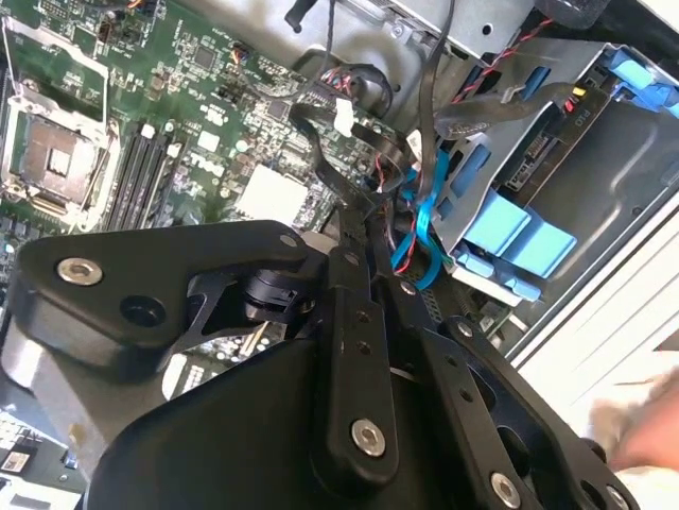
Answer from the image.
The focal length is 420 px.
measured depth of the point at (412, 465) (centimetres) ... 7.1
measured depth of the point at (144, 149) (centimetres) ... 30.5
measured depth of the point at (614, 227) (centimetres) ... 21.3
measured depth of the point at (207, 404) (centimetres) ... 6.4
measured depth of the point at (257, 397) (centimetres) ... 7.0
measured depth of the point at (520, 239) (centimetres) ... 21.6
